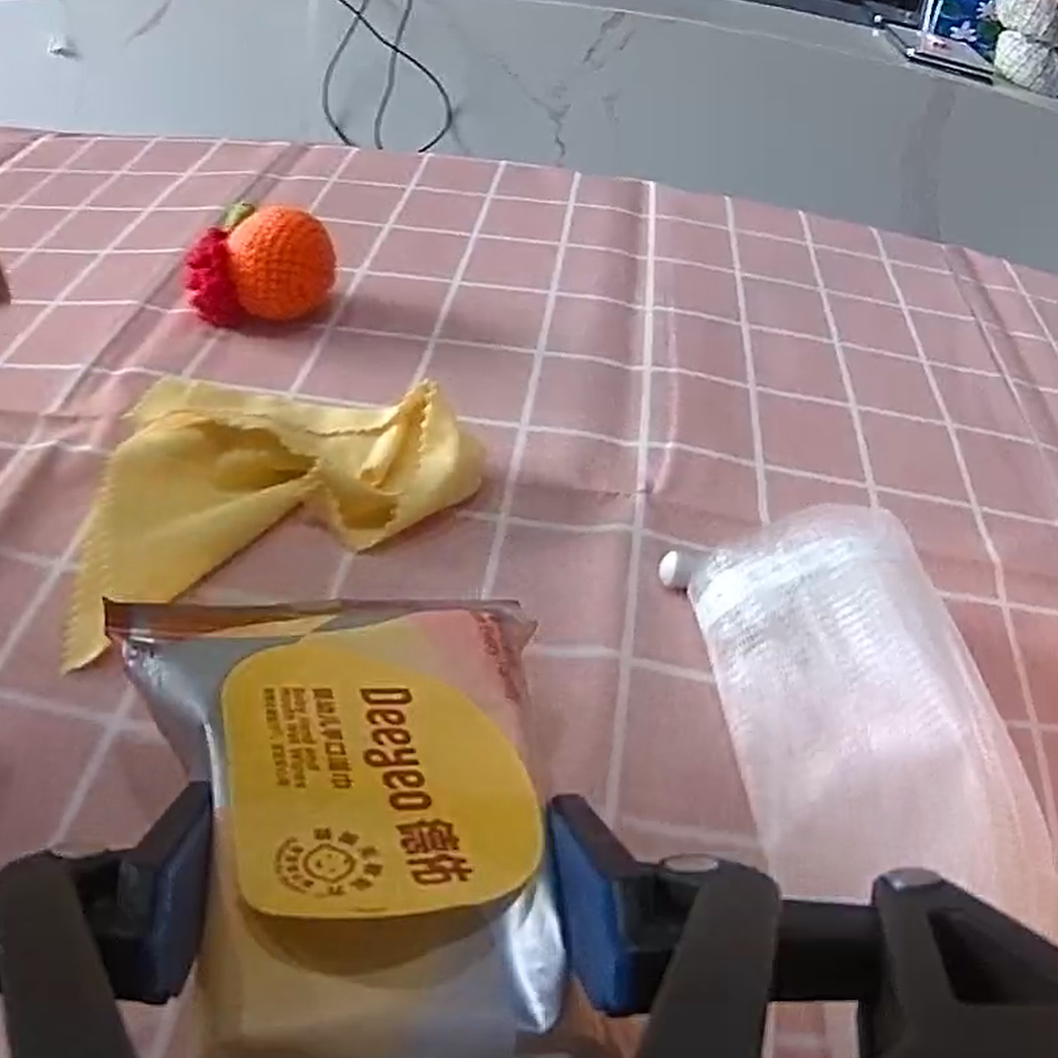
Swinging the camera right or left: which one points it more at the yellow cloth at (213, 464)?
Left

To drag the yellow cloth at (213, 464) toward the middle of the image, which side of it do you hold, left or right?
Right

